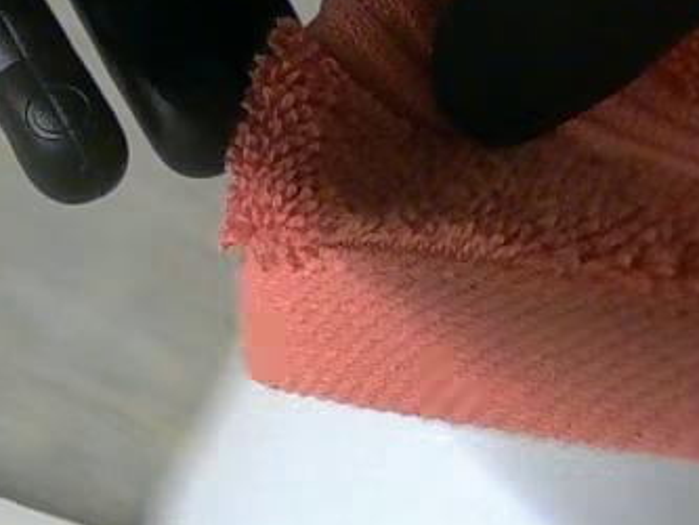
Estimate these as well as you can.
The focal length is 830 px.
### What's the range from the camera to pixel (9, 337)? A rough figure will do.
Approx. 586 mm

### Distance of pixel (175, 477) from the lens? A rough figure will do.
Approx. 649 mm

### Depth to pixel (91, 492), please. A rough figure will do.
Approx. 641 mm

